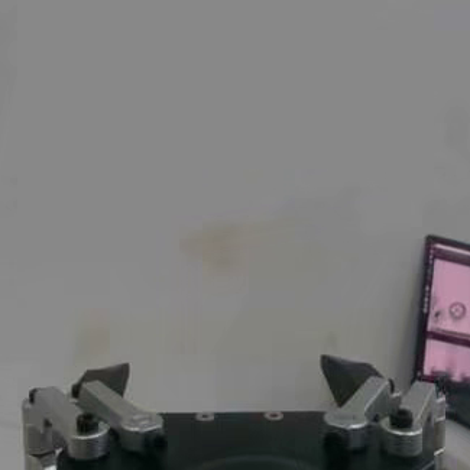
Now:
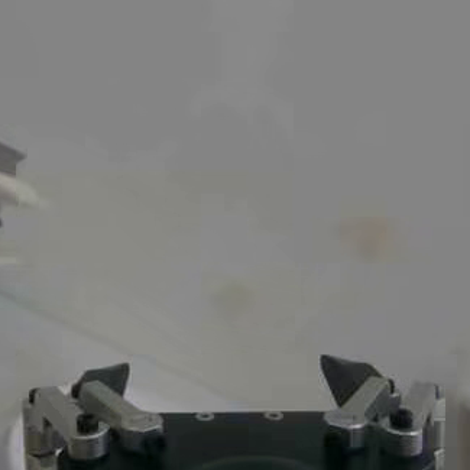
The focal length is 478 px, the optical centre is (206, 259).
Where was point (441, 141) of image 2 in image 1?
[269, 139]
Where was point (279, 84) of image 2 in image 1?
[95, 111]
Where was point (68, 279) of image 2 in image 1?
out of view
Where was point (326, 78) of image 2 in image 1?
[142, 97]
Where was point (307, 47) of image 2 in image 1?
[116, 68]
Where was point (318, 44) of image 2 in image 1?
[127, 64]
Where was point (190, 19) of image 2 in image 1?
out of view
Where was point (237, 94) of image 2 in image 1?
[54, 129]
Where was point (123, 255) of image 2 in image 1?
out of view
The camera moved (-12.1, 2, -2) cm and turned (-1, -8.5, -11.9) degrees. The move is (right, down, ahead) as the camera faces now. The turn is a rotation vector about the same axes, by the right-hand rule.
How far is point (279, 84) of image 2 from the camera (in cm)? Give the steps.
In image 1: (95, 111)
Lens distortion: small
With the camera's turn undone = (95, 111) rotated by (1, 8.5, 11.9) degrees = (200, 92)
Disparity in x = 200 - 279 = -79 px
Pixels from centre = 200 - 206 = -6 px
Depth = (focal length · move right - pixels from centre · move ahead) / disparity = (478 · (-12.1) - (-6) · (-2)) / (-79) = (-5783.8 - 12) / (-79) = -5795.8 / (-79) = 73.4 cm
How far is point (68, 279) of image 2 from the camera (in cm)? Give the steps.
In image 1: out of view, so can't triangulate
Depth ≈ 74.5 cm
